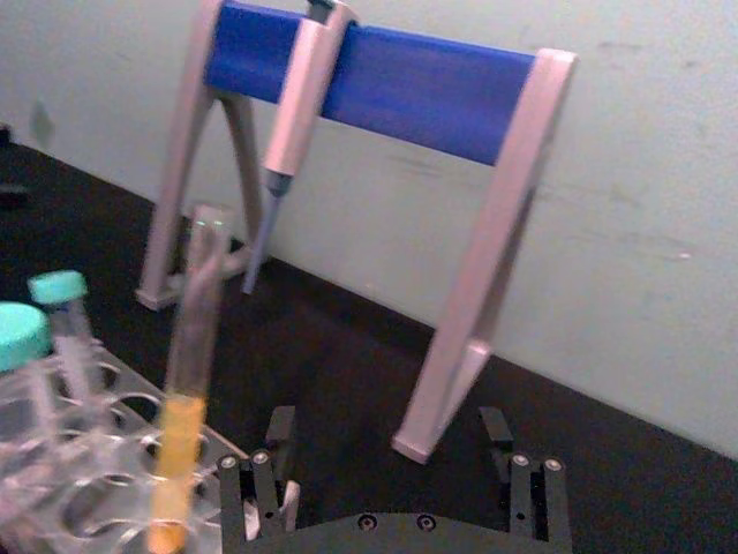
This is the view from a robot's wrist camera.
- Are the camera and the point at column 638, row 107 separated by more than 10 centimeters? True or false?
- True.
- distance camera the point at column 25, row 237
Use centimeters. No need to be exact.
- 51 centimeters.
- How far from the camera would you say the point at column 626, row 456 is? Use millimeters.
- 365 millimeters.
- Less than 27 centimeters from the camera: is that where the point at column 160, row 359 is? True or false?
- False.
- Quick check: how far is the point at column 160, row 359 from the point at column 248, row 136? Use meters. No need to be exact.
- 0.23 meters.
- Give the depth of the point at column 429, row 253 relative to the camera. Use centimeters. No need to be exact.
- 47 centimeters.
